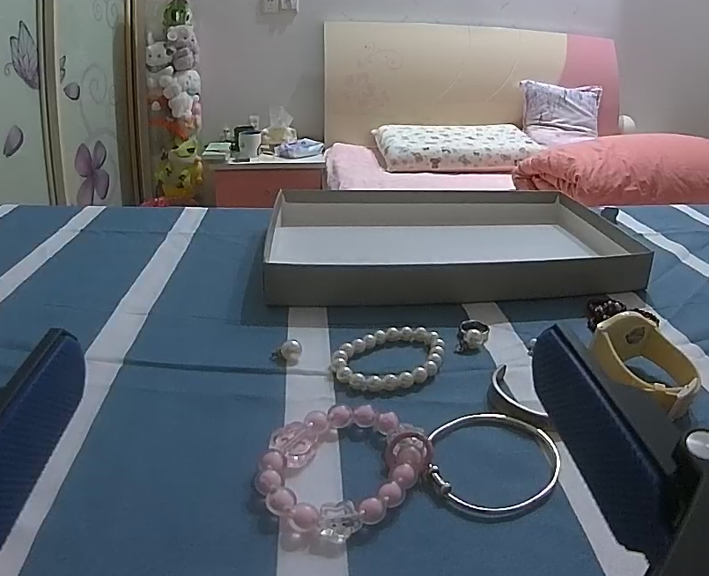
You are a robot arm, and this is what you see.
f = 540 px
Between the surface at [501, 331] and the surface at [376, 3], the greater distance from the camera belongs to the surface at [376, 3].
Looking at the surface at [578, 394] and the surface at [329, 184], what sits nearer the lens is the surface at [578, 394].
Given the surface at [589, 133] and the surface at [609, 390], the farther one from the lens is the surface at [589, 133].
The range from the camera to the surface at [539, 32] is 7.4ft.
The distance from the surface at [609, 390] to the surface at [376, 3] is 8.1ft.
